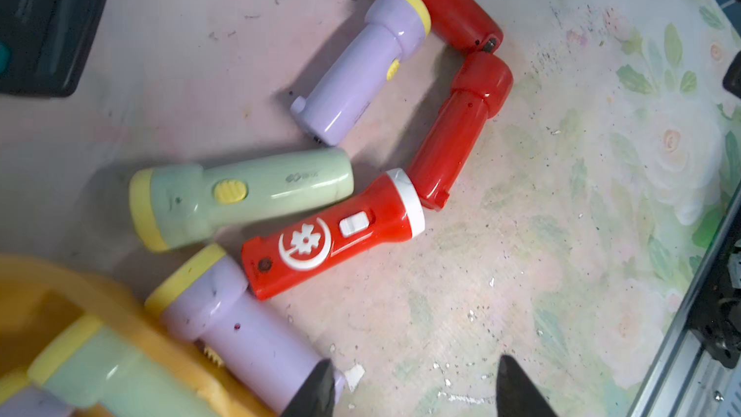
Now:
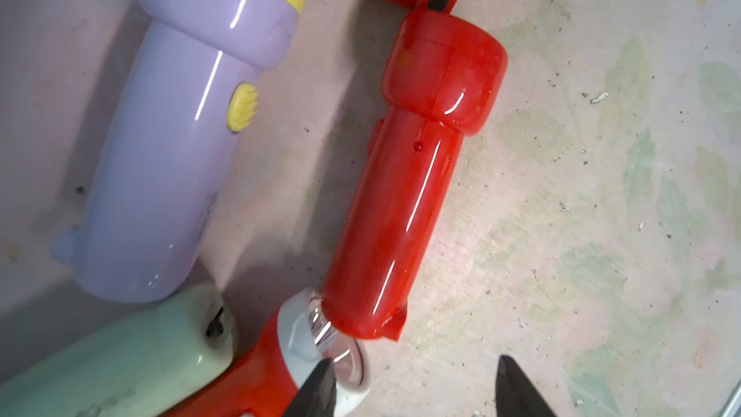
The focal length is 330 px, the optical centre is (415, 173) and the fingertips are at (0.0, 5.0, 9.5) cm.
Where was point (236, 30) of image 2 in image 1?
[406, 35]
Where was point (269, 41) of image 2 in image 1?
[413, 46]
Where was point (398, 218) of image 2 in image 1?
[454, 139]
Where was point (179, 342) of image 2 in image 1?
[341, 162]
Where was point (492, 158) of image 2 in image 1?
[496, 145]
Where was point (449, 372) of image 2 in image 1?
[458, 273]
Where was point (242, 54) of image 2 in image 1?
[403, 46]
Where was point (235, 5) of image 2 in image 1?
[409, 25]
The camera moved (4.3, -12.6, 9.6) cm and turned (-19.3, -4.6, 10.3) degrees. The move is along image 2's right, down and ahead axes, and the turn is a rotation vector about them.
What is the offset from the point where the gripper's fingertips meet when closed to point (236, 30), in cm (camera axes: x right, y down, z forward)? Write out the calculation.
In image 1: (406, 35)
Lens distortion: small
Without the rotation = (406, 35) rotated by (19.3, 4.6, -10.3) degrees = (392, -120)
Parallax in x = 392 - 236 = 156 px
Pixels from centre = 392 - 415 = -23 px
Depth = (focal length * move right - pixels from centre * move ahead) / parallax = (330 * 4.3 - (-23) * 9.6) / 156 = (1419 - (-220.8)) / 156 = 1639.8 / 156 = 10.5 cm
Right of the camera ~ -5.7 cm
Down from the camera ~ -4.3 cm
Offset = (right, down, depth) - fingertips = (-5.7, -4.3, 10.5) - (0.0, 5.0, 9.5) = (-5.7, -9.3, 1.0) cm
Between the fingers? no
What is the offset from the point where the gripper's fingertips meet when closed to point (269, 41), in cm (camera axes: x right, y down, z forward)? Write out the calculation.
In image 1: (413, 46)
Lens distortion: small, but non-square pixels can throw off triangulation
Depth by eye ~ 10.6 cm
Right of the camera ~ -4.7 cm
Down from the camera ~ -4.0 cm
Offset = (right, down, depth) - fingertips = (-4.7, -4.0, 10.6) - (0.0, 5.0, 9.5) = (-4.7, -9.0, 1.1) cm
Between the fingers? no
